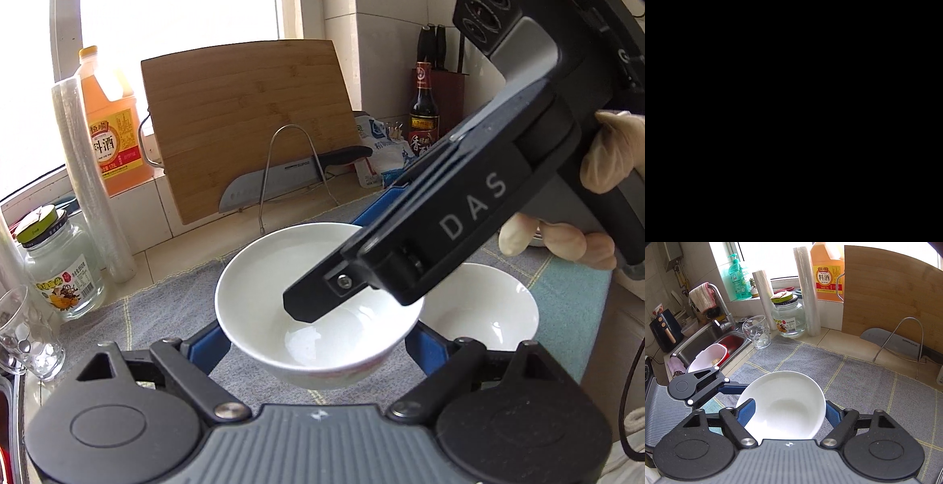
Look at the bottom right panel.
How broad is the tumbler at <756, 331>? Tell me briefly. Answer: The span of the tumbler at <756, 331> from edge to edge is 3.3 inches.
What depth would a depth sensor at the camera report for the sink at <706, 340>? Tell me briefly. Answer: The sink at <706, 340> is at a depth of 34.1 inches.
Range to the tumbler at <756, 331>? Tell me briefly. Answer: The tumbler at <756, 331> has a depth from the camera of 16.6 inches.
